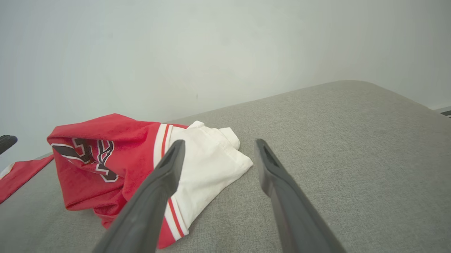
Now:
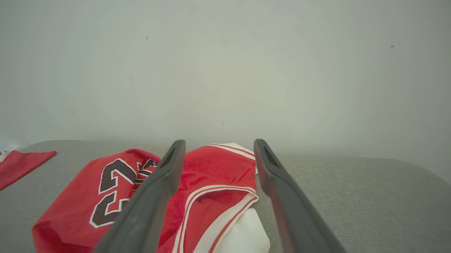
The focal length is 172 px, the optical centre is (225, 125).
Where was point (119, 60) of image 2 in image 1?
[111, 68]
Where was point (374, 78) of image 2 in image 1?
[318, 22]
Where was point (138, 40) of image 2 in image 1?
[122, 46]
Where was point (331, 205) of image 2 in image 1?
[304, 111]
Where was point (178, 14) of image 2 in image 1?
[150, 15]
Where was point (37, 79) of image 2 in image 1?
[39, 109]
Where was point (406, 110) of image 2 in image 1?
[353, 41]
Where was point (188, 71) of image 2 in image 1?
[171, 60]
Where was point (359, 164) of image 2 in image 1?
[323, 87]
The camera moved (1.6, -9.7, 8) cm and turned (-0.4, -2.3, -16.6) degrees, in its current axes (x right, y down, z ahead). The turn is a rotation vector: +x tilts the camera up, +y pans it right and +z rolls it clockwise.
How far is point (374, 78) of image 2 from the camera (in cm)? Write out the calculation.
In image 1: (318, 22)
Lens distortion: too large to triangulate
Depth ~ 37.8 cm
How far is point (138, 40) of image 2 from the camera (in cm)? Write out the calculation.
In image 1: (122, 46)
Lens distortion: small
Corrected for the turn = (122, 46) rotated by (0.4, 2.3, 16.6) degrees = (157, 21)
Shift in x = 157 - 138 = 19 px
Pixels from centre = 157 - 225 = -68 px
Depth = (focal length * move right - pixels from centre * move ahead) / shift = (172 * 1.6 - (-68) * 8) / 19 = (275.2 - (-544)) / 19 = 819.2 / 19 = 43.1 cm
